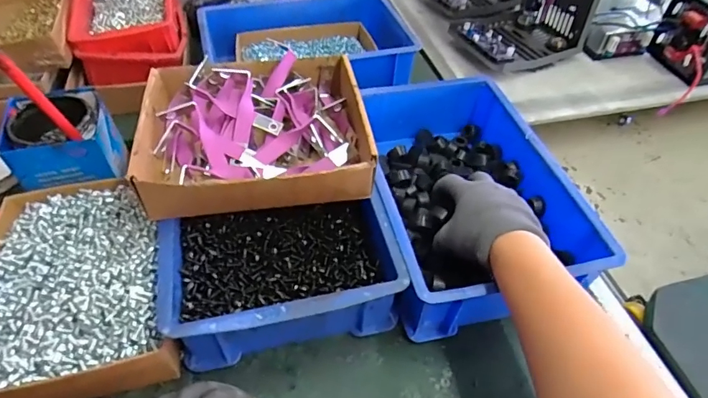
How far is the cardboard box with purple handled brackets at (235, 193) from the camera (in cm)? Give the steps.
Opposite edges: (127, 166), (375, 141)
True size ≈ 25.6 cm
Size in the image = √((375 - 127)² + (166 - 141)²) = 249 px
Focal length ≈ 460 px
Distance from the camera = focal length × true size / size in the image = 460 × 25.6 / 249 = 47.3 cm
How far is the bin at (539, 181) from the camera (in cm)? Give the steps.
Opposite edges: (465, 77), (507, 317)
True size ≈ 27.1 cm
Size in the image = √((507 - 465)² + (317 - 77)²) = 244 px
Distance from the camera = focal length × true size / size in the image = 460 × 27.1 / 244 = 51.1 cm
